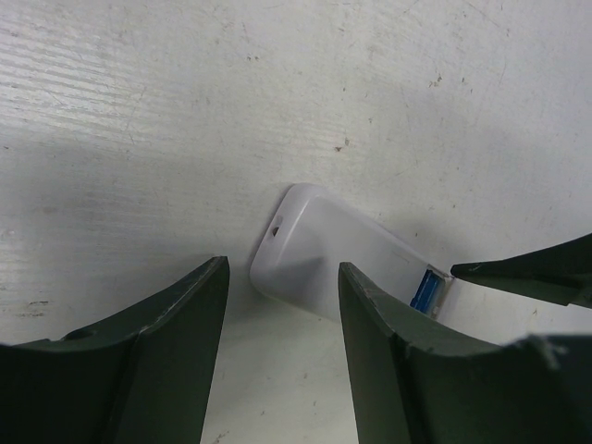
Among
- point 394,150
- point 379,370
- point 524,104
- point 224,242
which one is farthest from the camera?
point 524,104

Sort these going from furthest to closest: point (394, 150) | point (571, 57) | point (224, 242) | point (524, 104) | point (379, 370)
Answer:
1. point (571, 57)
2. point (524, 104)
3. point (394, 150)
4. point (224, 242)
5. point (379, 370)

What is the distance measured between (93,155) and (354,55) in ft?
0.412

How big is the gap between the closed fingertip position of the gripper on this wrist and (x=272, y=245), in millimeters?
16

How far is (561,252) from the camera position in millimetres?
162

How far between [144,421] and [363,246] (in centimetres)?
13.0

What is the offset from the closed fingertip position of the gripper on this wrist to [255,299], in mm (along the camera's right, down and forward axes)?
(-13, 17, 21)

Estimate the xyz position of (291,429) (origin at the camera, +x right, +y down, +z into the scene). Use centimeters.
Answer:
(-0.1, 11.2, 20.0)

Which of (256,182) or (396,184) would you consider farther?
(396,184)

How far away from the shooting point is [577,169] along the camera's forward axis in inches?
13.39

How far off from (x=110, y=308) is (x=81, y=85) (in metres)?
0.079

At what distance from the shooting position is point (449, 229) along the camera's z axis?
0.245 metres

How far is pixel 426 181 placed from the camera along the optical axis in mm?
222

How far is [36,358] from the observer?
0.142ft

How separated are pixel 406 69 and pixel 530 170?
166 mm

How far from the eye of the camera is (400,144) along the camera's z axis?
204 mm

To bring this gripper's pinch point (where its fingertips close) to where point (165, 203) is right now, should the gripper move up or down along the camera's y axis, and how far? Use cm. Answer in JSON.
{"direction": "up", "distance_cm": 2.6}

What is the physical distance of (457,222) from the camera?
0.248m

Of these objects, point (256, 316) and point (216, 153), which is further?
point (256, 316)

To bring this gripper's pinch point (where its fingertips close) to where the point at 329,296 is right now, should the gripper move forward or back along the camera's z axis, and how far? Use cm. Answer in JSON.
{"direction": "forward", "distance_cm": 2.7}

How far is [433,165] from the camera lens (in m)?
0.223

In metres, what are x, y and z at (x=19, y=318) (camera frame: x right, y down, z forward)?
(-0.092, 0.031, 0.121)

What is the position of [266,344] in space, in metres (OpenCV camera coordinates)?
(-0.013, 0.058, 0.179)

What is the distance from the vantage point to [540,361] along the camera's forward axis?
0.032m

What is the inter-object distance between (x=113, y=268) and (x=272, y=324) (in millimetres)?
79

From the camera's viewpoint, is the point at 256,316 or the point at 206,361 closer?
the point at 206,361

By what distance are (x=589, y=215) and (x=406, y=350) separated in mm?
429
